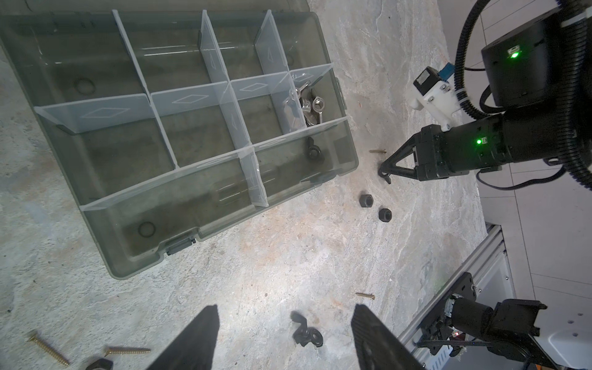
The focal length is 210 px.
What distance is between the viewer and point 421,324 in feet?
1.371

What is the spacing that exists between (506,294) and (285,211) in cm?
73.1

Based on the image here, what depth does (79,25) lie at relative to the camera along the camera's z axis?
16.9cm

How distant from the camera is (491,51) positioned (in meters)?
0.196

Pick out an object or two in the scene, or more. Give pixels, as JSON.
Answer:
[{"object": "organizer case", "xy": [134, 256]}]

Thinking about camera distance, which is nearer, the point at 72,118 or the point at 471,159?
the point at 72,118

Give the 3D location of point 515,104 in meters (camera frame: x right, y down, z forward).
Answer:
(0.223, -0.085, 0.201)

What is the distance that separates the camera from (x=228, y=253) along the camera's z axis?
258 millimetres

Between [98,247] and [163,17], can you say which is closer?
[98,247]

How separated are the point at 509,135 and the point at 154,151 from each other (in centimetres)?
38.0

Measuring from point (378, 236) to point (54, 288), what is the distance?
0.426 m

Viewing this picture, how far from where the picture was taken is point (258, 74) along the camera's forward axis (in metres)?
0.280

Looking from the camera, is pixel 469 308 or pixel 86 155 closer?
pixel 86 155

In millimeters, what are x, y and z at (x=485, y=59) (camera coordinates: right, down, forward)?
(197, -127, 204)

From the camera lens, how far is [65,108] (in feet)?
0.511

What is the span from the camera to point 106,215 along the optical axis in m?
0.199

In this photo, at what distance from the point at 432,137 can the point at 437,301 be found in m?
0.359

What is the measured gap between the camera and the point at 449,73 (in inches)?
10.70
